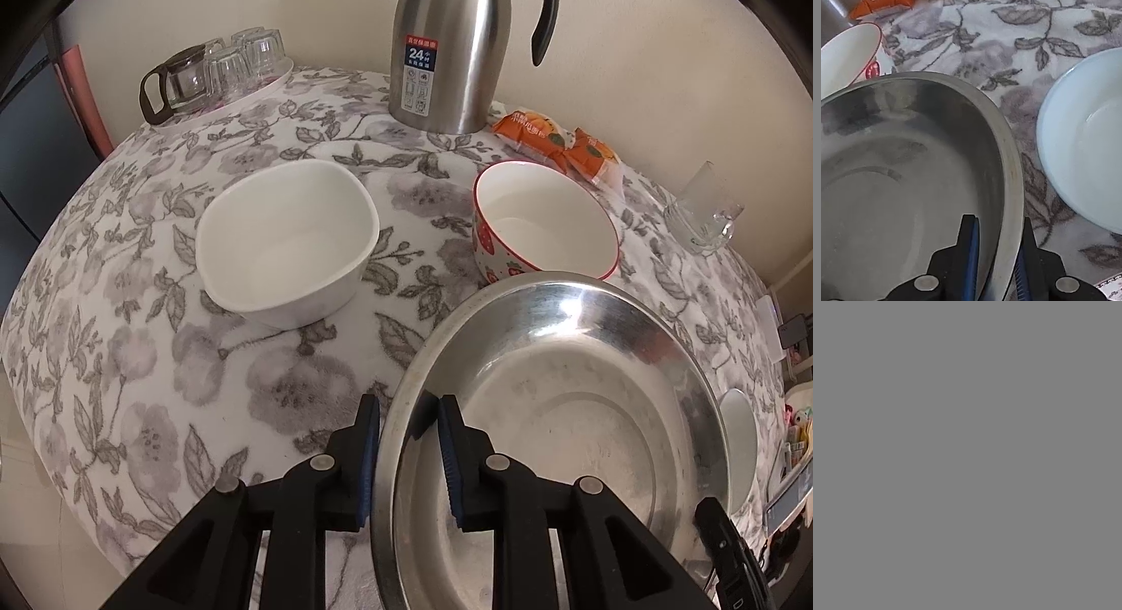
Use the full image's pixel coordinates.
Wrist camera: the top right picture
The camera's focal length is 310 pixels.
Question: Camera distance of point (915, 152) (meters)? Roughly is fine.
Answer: approx. 0.19 m

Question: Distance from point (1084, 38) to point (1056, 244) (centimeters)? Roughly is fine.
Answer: approx. 18 cm

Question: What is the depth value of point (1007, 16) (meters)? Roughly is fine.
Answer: approx. 0.29 m

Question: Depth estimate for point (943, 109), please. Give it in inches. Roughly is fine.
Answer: approx. 7 in

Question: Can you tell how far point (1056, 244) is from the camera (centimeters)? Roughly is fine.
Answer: approx. 18 cm

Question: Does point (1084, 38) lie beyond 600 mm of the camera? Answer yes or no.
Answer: no

